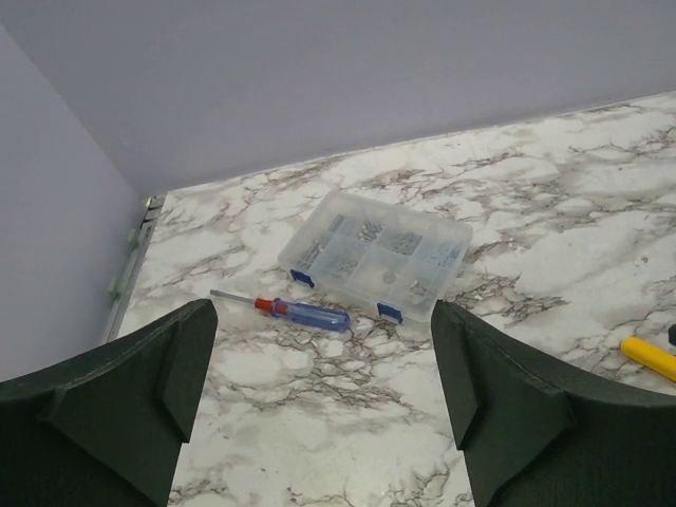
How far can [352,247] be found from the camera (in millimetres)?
499

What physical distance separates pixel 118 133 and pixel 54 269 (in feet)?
0.795

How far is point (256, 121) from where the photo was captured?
647mm

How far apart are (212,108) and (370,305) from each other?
39.0 centimetres

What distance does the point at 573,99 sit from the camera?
2.073 feet

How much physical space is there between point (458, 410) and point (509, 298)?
0.370 metres

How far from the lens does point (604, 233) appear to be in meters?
0.483

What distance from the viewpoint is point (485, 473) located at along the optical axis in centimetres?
9.8

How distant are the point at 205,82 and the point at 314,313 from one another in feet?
1.234

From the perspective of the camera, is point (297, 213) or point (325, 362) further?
point (297, 213)

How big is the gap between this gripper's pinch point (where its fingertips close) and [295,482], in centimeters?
30.5

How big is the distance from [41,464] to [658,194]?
2.056 feet

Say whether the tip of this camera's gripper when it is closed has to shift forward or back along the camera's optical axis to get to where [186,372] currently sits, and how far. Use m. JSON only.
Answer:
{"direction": "back", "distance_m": 0.028}

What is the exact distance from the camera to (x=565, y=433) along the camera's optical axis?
63mm

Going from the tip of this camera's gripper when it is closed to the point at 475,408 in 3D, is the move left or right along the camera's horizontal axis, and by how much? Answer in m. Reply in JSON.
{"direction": "right", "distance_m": 0.041}

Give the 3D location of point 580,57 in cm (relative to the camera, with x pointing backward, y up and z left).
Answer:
(-58.4, 28.7, -34.1)

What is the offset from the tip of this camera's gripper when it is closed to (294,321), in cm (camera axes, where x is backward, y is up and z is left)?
(-34.3, -5.6, 4.9)

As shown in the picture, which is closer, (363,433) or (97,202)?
(363,433)

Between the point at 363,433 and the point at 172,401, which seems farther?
the point at 363,433

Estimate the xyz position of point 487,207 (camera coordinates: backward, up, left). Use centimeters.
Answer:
(-54.7, 6.8, -19.3)

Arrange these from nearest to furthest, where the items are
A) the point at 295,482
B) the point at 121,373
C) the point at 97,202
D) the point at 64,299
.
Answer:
1. the point at 121,373
2. the point at 295,482
3. the point at 64,299
4. the point at 97,202

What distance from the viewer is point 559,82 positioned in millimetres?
612

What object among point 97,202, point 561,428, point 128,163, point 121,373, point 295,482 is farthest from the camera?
point 128,163

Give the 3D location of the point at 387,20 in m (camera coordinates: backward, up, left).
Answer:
(-0.540, 0.313, -0.060)

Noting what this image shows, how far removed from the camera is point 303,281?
49.6 cm

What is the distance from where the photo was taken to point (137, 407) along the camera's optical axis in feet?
0.305
